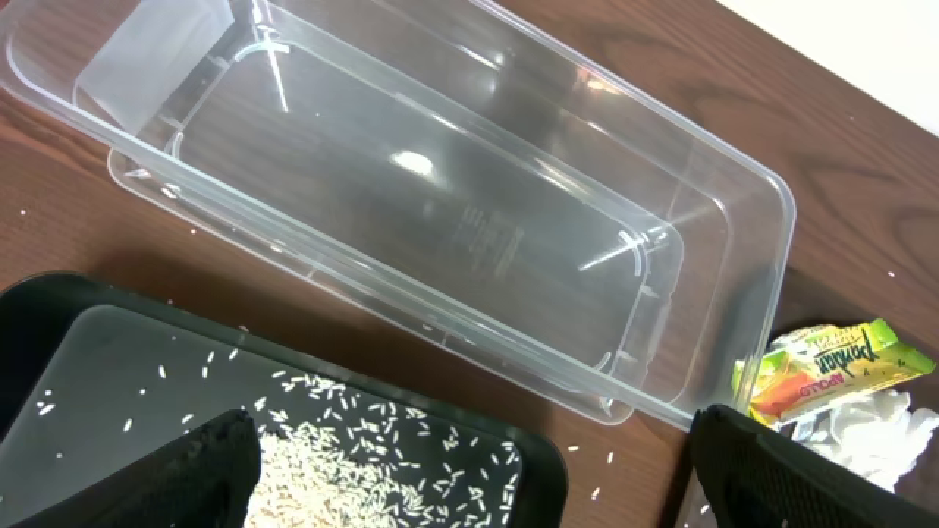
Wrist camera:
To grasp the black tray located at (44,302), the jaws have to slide left.
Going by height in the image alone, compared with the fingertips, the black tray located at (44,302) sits higher.
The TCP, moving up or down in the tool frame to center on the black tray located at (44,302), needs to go 1.5 inches down.
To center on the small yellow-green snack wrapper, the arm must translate right.
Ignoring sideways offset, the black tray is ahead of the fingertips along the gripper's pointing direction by 4.6 inches.
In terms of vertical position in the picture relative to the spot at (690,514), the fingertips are further up.
